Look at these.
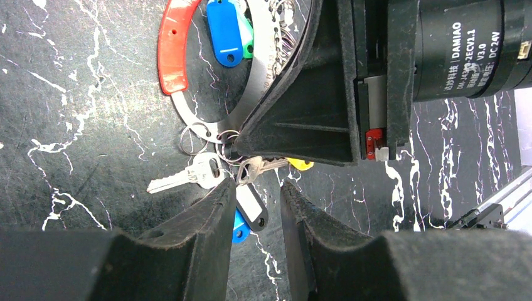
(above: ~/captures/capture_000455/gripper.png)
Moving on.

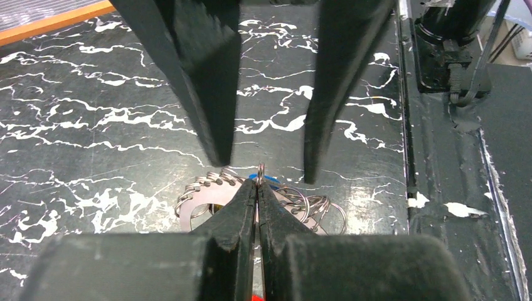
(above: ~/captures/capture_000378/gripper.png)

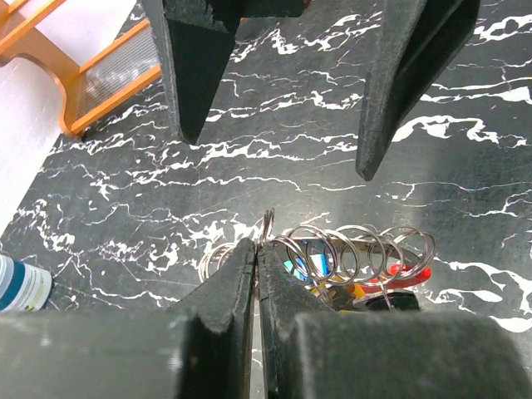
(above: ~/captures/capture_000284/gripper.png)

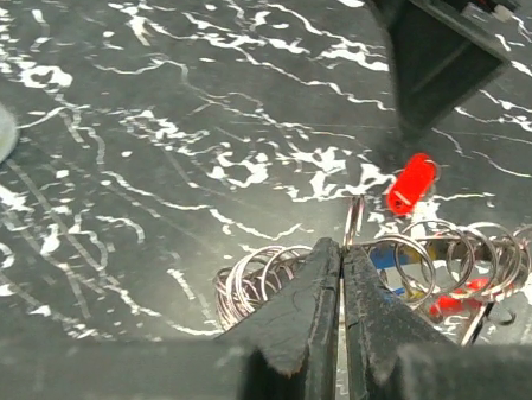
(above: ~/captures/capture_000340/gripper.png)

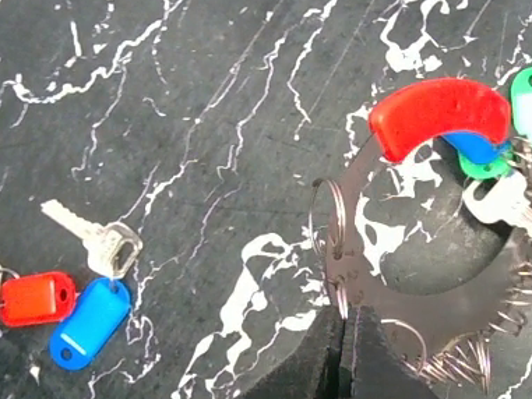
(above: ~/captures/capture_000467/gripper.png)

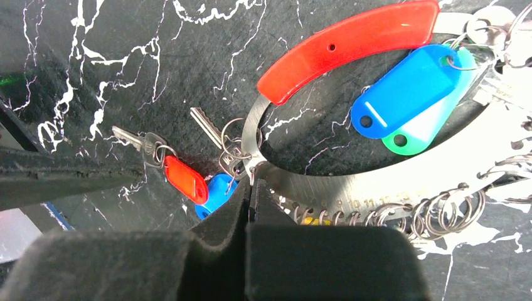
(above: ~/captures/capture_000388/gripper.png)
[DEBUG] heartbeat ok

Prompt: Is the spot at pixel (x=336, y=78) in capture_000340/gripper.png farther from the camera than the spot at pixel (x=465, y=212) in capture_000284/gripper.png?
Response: Yes

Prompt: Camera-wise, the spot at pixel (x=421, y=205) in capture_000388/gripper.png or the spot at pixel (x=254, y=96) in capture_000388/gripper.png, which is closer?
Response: spot at pixel (x=421, y=205) in capture_000388/gripper.png

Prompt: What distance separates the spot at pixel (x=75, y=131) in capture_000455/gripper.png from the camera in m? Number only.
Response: 0.16

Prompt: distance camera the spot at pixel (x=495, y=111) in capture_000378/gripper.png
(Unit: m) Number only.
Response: 0.27

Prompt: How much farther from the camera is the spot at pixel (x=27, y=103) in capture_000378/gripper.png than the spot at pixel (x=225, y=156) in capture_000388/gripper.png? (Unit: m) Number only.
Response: 0.16

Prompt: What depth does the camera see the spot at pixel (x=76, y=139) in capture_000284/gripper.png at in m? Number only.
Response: 0.60

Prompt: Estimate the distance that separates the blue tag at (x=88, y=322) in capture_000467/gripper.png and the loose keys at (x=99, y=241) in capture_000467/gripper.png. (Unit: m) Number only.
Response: 0.04

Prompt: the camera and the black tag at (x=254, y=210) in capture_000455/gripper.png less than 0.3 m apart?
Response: Yes

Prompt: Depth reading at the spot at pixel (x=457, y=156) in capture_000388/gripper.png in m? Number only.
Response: 0.12

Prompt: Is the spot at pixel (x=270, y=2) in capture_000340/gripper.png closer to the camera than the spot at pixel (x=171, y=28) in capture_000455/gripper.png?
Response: No

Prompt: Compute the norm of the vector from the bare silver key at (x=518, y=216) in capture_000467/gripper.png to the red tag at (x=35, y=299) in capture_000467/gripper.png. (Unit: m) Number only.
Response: 0.22

